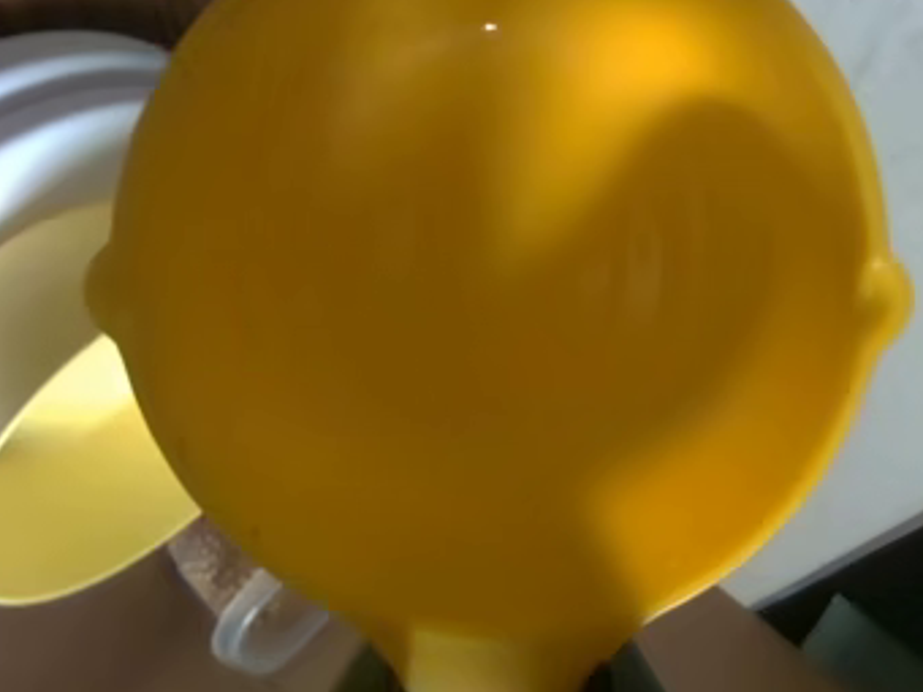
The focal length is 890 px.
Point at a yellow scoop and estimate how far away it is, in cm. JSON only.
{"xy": [498, 291], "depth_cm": 10.1}
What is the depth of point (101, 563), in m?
0.267
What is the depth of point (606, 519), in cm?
9.0
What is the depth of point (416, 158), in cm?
9.4
